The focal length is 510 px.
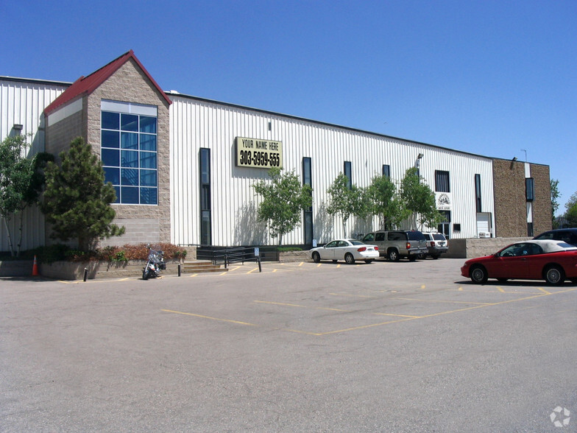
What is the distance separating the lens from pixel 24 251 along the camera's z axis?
1031 inches

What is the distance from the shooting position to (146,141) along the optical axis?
85.9 ft

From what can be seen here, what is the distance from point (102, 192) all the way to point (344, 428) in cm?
2085

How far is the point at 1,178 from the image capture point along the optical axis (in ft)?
80.8

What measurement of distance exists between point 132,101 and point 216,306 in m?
15.6

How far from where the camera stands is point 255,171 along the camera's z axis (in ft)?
117

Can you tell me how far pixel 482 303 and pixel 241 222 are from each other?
22986 mm

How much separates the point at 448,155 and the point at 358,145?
45.1ft

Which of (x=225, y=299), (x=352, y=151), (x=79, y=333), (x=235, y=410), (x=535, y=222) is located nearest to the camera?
(x=235, y=410)

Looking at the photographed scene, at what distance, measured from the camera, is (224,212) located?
3366 centimetres

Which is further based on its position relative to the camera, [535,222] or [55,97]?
[535,222]

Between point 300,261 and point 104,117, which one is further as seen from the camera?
point 300,261

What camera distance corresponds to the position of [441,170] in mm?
51188

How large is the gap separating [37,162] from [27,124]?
9.08 ft

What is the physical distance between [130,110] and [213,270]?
918cm

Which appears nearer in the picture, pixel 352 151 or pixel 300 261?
pixel 300 261

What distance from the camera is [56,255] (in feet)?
78.3

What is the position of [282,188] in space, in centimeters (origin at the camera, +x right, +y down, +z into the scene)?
(-43, -194, 3466)

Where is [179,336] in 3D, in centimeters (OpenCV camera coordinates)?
(-211, 232, 980)

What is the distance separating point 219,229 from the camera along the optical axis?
33.2m

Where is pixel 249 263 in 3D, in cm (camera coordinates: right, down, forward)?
(-246, 296, 3166)

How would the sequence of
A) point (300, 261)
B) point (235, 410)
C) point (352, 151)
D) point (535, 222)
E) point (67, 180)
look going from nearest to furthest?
point (235, 410) → point (67, 180) → point (300, 261) → point (352, 151) → point (535, 222)

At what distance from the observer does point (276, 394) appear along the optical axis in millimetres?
6039
